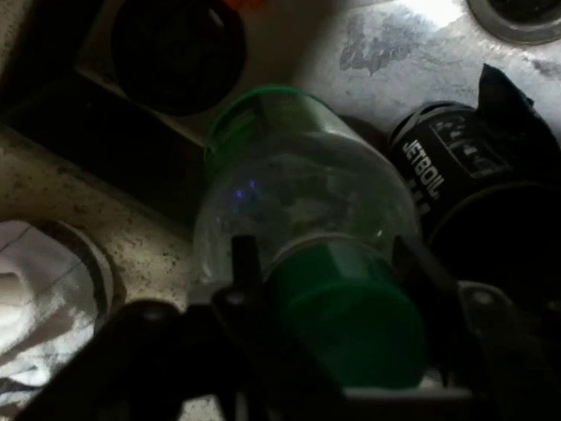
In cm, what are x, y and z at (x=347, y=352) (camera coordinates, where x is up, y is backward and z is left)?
(-3.5, -13.8, -1.6)

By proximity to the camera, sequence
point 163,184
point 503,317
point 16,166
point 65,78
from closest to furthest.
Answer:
1. point 503,317
2. point 16,166
3. point 163,184
4. point 65,78

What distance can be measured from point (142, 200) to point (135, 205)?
0.035 ft

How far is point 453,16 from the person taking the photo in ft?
1.437

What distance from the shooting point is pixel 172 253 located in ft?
1.142

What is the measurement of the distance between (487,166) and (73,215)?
0.251m

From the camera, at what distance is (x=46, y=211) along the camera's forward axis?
0.333 m

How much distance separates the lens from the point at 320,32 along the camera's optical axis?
1.441 feet

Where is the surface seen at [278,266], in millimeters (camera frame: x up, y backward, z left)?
(-16, -151, 1)

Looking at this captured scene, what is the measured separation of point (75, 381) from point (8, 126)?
0.279 m

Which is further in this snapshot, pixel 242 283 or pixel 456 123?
pixel 456 123

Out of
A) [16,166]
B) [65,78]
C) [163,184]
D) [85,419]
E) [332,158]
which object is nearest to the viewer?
[85,419]

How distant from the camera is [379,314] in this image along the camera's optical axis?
0.451 ft

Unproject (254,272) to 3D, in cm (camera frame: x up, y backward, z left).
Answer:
(-1.6, -14.1, 0.7)

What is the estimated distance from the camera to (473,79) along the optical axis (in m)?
0.460

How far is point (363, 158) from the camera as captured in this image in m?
0.195

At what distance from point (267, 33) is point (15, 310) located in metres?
0.281

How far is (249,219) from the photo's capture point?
0.585 ft

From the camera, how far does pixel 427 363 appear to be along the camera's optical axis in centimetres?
14.3

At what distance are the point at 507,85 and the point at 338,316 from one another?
271mm

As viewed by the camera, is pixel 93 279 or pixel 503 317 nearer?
pixel 503 317

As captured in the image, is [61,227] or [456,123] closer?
[61,227]

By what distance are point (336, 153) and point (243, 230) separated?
44 mm
